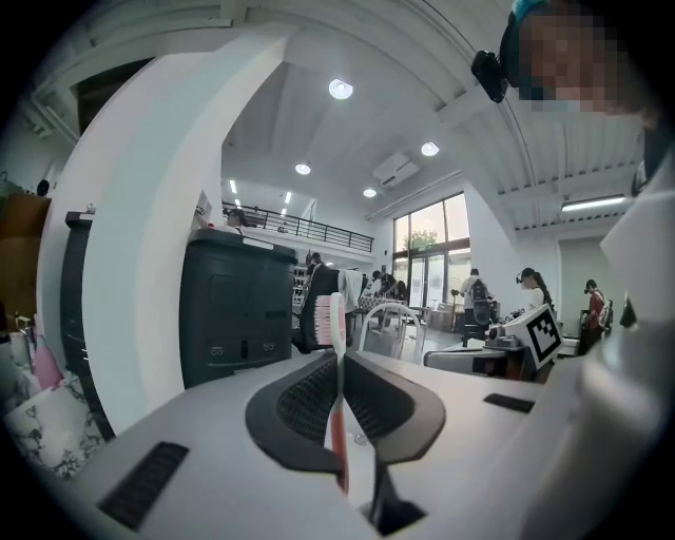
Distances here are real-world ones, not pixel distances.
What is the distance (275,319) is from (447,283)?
5.387 metres

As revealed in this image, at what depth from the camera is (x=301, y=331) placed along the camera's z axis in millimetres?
1065

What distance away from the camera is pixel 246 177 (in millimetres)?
5145

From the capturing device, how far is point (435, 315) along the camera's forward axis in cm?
411.3

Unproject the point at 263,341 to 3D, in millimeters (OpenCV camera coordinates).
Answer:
(-339, 321, 657)

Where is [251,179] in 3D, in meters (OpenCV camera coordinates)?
(-3.330, -3.565, 5.257)

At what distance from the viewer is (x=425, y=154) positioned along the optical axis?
12.590 ft

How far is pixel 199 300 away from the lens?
0.488 m

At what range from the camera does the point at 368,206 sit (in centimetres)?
700.8

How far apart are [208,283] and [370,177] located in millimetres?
6356

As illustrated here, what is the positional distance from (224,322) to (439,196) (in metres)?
6.483

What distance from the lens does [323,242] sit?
6.113 meters

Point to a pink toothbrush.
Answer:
[335, 347]

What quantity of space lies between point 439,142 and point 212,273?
6.770 ft

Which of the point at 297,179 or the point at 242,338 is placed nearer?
the point at 242,338

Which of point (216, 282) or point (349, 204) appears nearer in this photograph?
point (216, 282)

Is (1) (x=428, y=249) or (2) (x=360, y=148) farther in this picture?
(1) (x=428, y=249)

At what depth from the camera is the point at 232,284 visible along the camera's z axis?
577 millimetres
